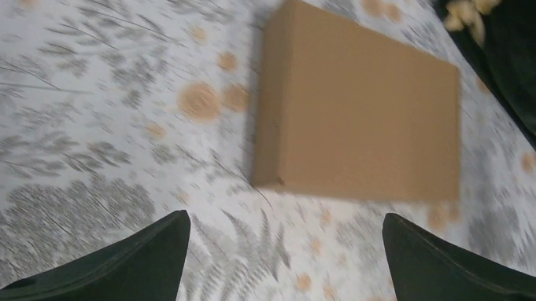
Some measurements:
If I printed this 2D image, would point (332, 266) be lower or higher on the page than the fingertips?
In the 2D image, point (332, 266) appears lower than the fingertips.
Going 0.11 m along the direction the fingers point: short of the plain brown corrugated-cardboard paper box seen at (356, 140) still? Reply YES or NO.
YES.
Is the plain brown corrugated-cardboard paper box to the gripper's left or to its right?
Hmm, right.
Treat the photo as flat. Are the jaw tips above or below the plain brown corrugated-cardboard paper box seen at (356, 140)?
The jaw tips appear below the plain brown corrugated-cardboard paper box seen at (356, 140) in the photo.
